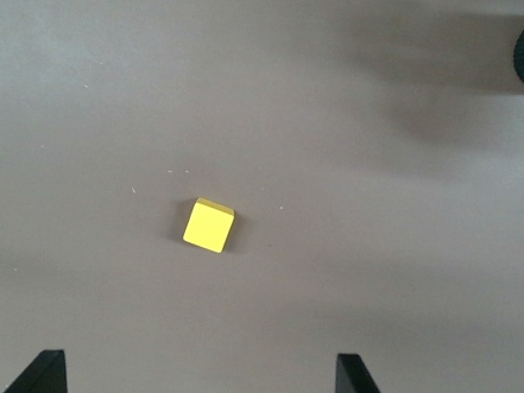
[request] From fingertips to the yellow block at [210, 222], what's the distance, in cm? Say it as you would aloud.
[reply] thirty-nine centimetres
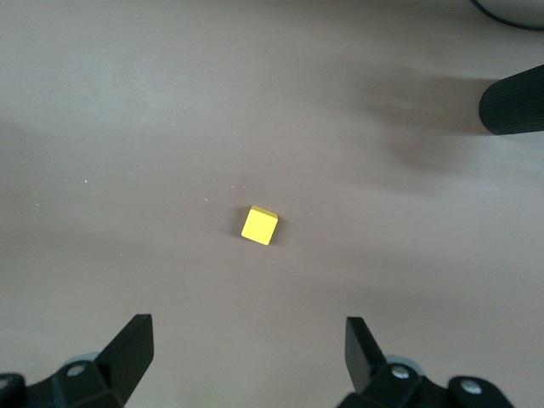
[request] From fingertips to the yellow block at [261, 221], what's the distance, in cm? Say it as you would aloud.
[reply] thirty-nine centimetres
